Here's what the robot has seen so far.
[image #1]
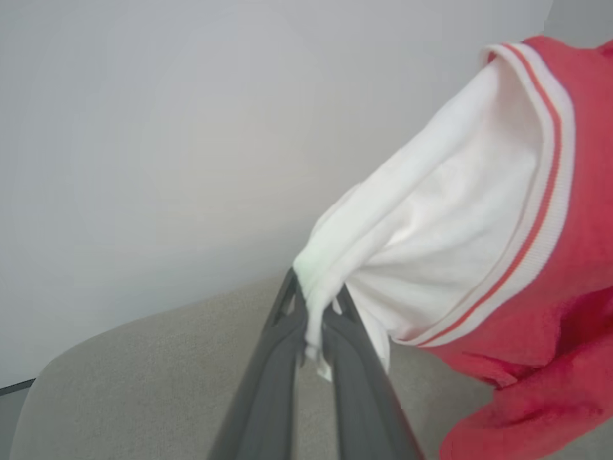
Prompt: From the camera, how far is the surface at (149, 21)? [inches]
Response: 13.1 inches

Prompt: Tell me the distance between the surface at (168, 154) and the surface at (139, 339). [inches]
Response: 10.1 inches

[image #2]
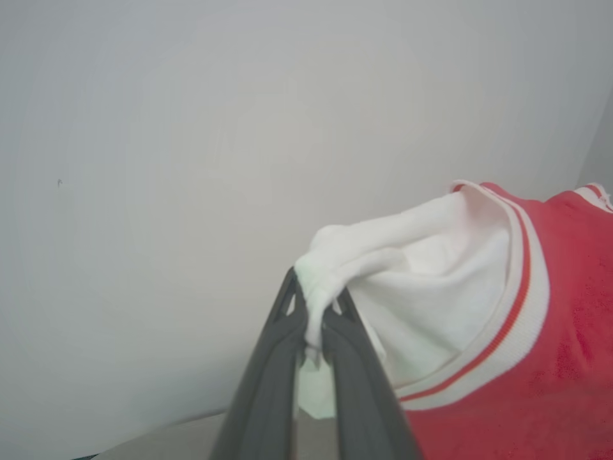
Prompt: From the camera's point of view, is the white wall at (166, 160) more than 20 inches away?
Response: No

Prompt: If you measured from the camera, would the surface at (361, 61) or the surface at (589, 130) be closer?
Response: The surface at (361, 61)

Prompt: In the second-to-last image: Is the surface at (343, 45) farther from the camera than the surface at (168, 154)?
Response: No

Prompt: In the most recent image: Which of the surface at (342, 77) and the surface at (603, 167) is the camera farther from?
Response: The surface at (603, 167)

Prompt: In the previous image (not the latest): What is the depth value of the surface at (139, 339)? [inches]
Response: 16.6 inches

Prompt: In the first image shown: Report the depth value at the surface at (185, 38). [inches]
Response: 13.8 inches

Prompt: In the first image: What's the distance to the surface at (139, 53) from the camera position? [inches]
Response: 13.9 inches

